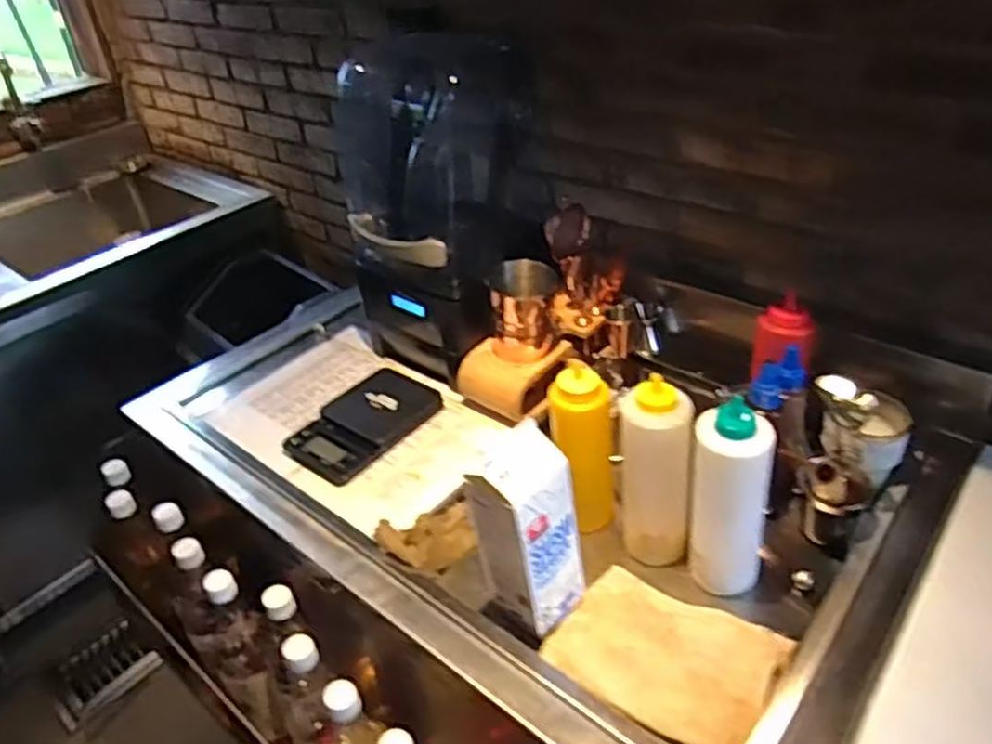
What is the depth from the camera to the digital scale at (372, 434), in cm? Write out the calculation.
Edges: (304, 468), (417, 381)
Physical span across the line of sight: about 19.3 cm
Span in the image = sqrt((417 - 304)^2 + (468 - 381)^2) = 143 px
Focal length: about 750 px
Depth = focal length * physical span / span in the image = 750 * 19.3 / 143 = 101.2 cm
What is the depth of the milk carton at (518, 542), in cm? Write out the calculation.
Edges: (504, 430), (554, 628)
Physical span across the line of sight: about 20.0 cm
Span in the image = sqrt((554 - 504)^2 + (628 - 430)^2) = 204 px
Depth = focal length * physical span / span in the image = 750 * 20.0 / 204 = 73.5 cm
